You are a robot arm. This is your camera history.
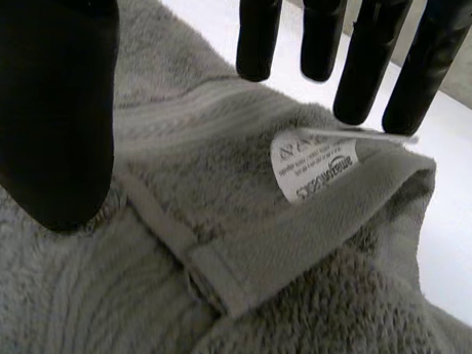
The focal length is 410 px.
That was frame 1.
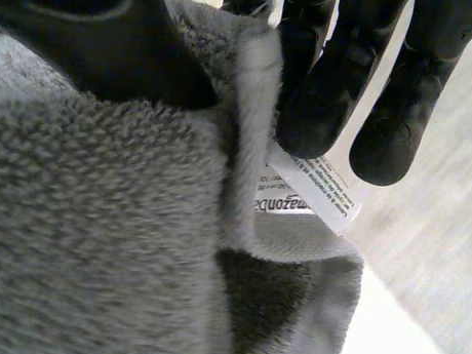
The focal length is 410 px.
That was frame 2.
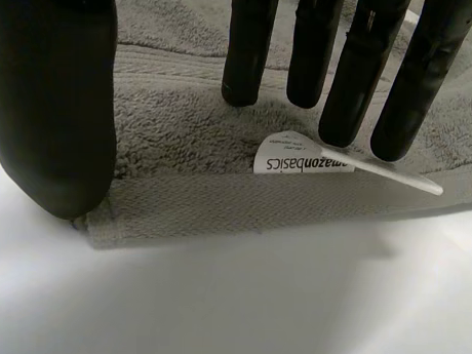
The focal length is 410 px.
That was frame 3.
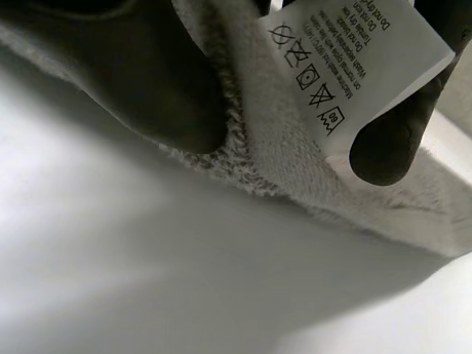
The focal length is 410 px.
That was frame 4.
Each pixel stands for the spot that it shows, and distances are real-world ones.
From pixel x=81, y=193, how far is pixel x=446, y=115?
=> That's roughly 59.7 centimeters.
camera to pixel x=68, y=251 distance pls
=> The camera is 12.8 centimeters from pixel x=68, y=251.
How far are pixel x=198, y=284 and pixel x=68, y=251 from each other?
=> It's about 4.3 centimeters.
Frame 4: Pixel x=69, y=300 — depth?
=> Around 11.7 centimeters.
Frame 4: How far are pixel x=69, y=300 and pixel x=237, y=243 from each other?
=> That's roughly 6.7 centimeters.
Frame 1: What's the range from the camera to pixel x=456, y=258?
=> The camera is 24.6 centimeters from pixel x=456, y=258.
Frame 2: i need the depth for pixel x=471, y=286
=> 50.2 centimeters.
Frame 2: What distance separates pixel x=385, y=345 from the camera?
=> Roughly 44.1 centimeters.
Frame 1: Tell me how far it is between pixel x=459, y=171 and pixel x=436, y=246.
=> Around 11.1 centimeters, point to point.
